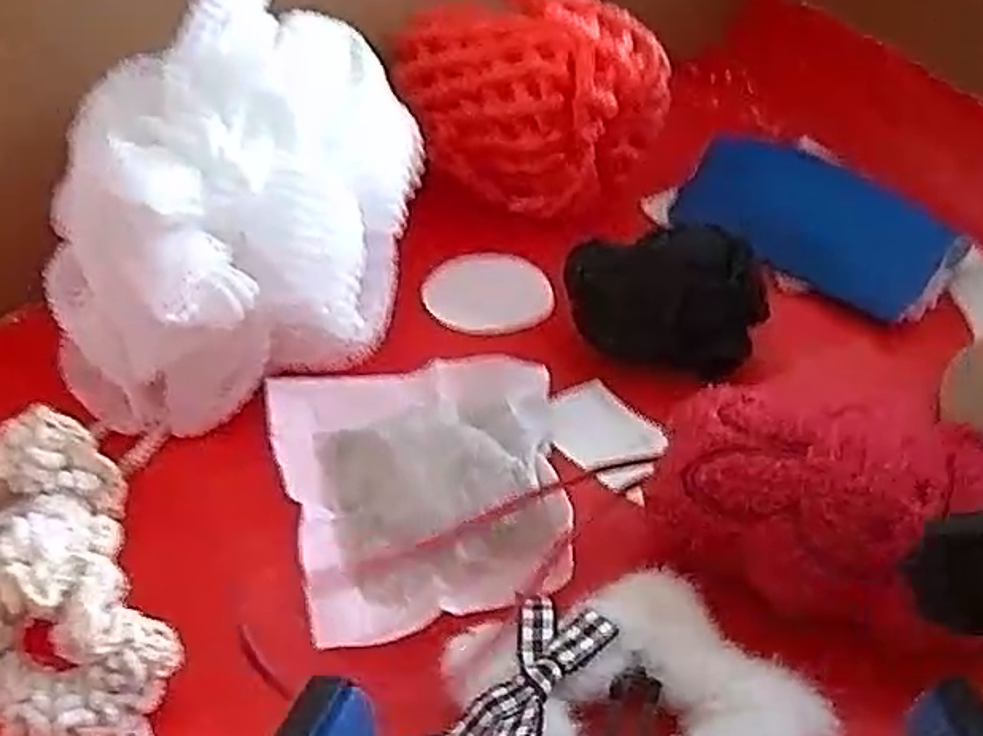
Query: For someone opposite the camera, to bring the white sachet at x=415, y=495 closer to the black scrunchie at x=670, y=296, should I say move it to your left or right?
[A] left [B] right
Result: [A]
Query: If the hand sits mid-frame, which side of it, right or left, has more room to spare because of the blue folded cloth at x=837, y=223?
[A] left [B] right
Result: [A]
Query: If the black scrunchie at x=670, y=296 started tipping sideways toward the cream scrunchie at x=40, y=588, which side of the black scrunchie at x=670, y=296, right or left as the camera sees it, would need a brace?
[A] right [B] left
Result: [B]
